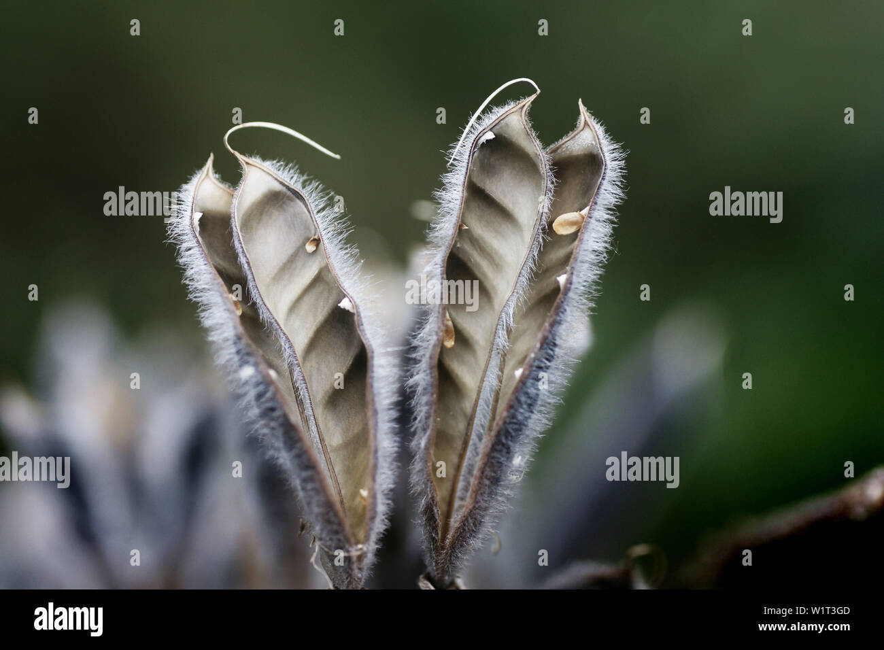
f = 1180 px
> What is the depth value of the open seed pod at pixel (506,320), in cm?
Around 8.4 cm.
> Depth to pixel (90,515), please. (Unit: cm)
Around 10.9 cm.
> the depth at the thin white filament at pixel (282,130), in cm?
Around 9.4 cm.
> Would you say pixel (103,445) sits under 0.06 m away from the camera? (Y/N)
N.
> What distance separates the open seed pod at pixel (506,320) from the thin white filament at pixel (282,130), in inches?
Around 1.0 in.
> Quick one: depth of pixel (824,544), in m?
Around 0.094 m.
